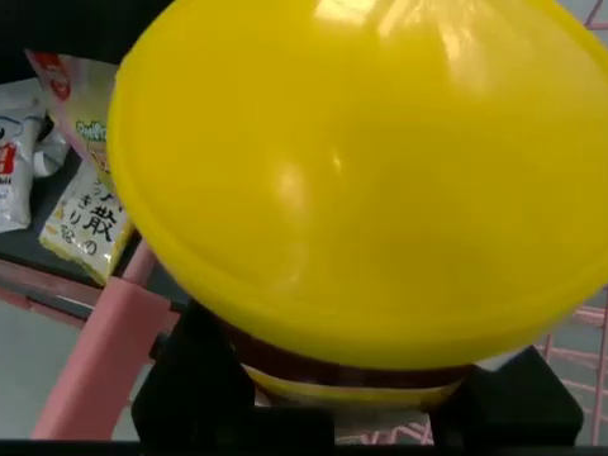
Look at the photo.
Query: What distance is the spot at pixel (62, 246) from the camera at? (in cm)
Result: Around 46.3 centimeters.
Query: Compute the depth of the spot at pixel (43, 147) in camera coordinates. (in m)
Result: Close to 0.538 meters.
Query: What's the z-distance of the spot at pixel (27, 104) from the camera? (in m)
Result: Roughly 0.556 meters from the viewpoint.
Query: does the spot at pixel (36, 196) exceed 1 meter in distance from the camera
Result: No.
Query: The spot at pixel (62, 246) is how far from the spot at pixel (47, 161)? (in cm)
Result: The distance is about 13.8 centimeters.
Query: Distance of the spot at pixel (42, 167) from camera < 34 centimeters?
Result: No.
